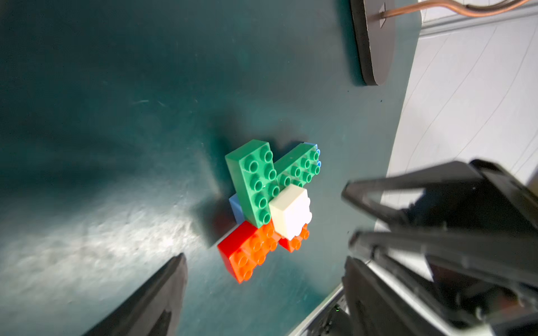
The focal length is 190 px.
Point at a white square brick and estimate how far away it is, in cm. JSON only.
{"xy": [290, 204], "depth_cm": 14.9}
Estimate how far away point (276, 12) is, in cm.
17.4
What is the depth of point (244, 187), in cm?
13.8
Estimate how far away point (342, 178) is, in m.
0.352
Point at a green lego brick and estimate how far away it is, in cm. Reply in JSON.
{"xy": [249, 161], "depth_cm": 13.1}
